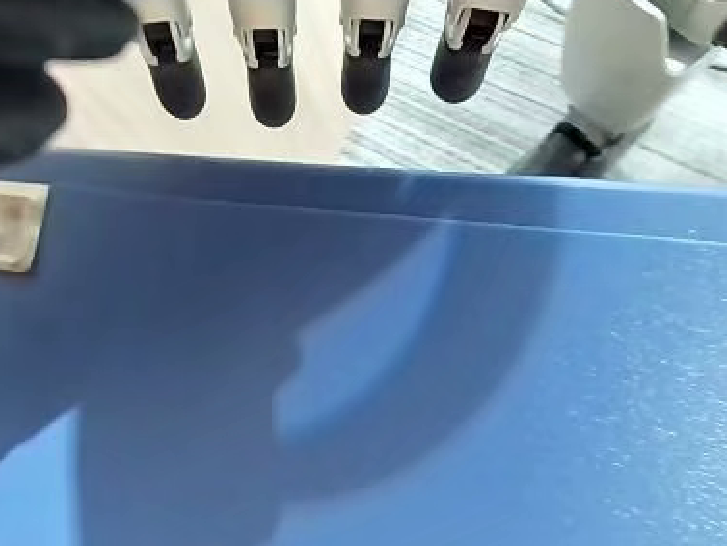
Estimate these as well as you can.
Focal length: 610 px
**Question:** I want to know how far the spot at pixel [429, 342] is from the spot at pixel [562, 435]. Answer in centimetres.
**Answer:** 3.0 cm

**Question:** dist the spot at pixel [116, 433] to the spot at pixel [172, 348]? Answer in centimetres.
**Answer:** 2.3 cm

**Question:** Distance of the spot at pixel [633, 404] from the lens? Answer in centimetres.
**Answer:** 13.0 cm

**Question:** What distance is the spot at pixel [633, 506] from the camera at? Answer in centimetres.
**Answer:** 12.6 cm

